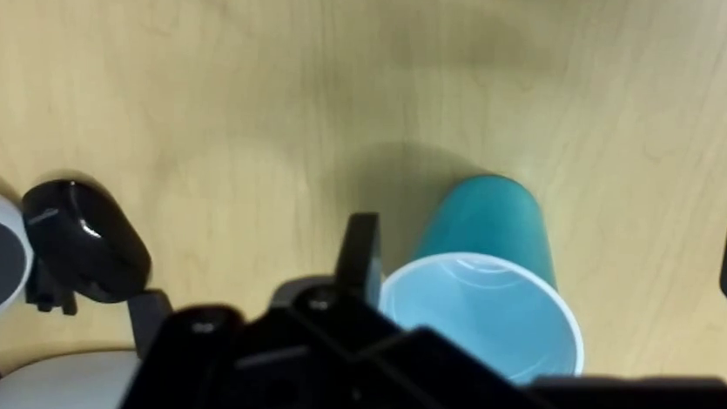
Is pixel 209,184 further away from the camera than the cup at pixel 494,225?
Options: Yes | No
Yes
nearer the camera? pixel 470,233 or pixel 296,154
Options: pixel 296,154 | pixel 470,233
pixel 470,233
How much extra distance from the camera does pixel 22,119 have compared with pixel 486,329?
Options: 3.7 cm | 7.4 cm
7.4 cm
